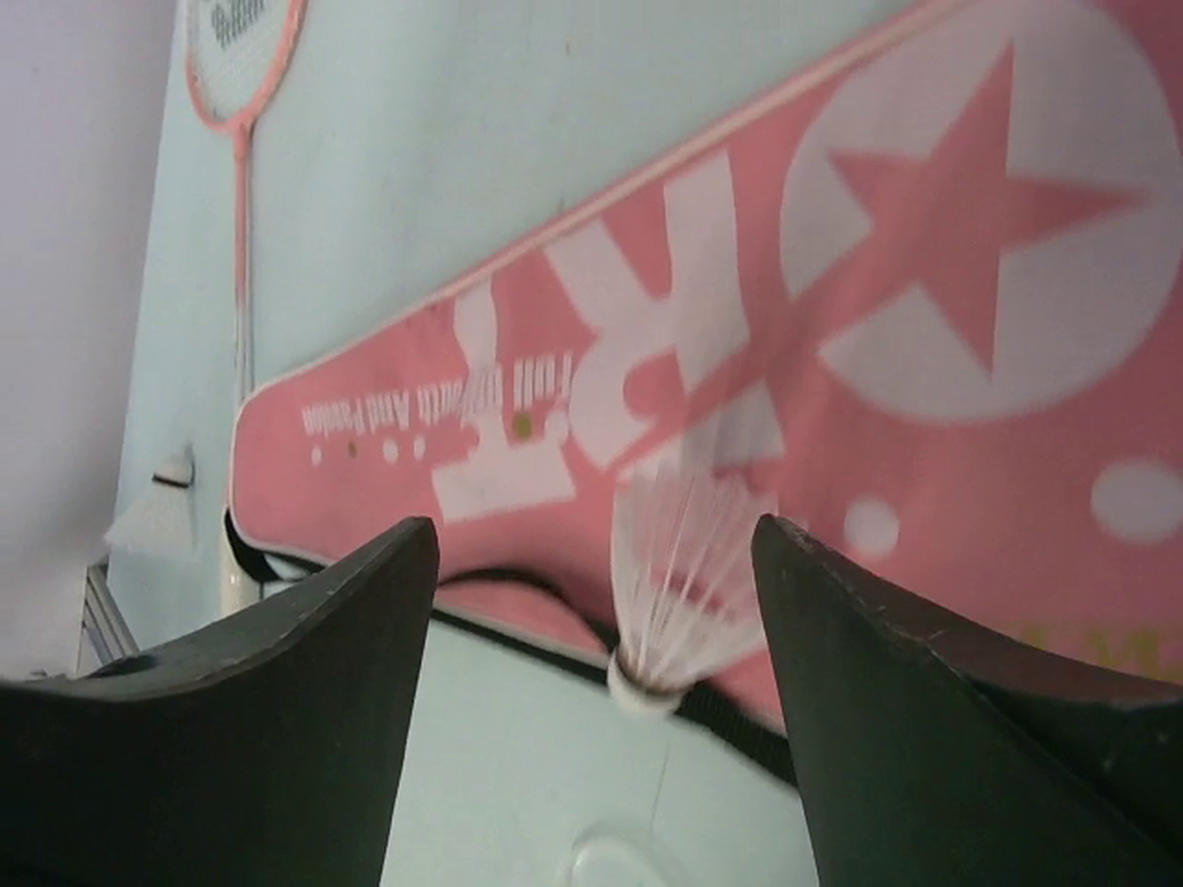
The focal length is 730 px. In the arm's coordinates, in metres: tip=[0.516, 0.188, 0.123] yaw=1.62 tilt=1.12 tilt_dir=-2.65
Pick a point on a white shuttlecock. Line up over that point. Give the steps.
White shuttlecock: pixel (684, 522)
Going straight down, the gripper lands at: (797, 515)
Offset right in the image ≈ -0.035 m
Offset up in the image ≈ -0.002 m
Image right, in the arm's axes = (cos(yaw), sin(yaw)) = (cos(1.62), sin(1.62)) = (-0.049, 0.999)
Image up, in the arm's axes = (-sin(yaw), cos(yaw)) = (-0.999, -0.049)
Move = offset right × image right + offset up × image up = -0.035 × (-0.049, 0.999) + (-0.002) × (-0.999, -0.049) = (0.004, -0.035) m
Target = tip + move = (0.516, 0.188) + (0.004, -0.035) = (0.520, 0.153) m
Length of the move = √(0.004² + (-0.035)²) = 0.035 m
Lined up before moving (within 0.02 m)? 0.035 ≥ 0.02, so no
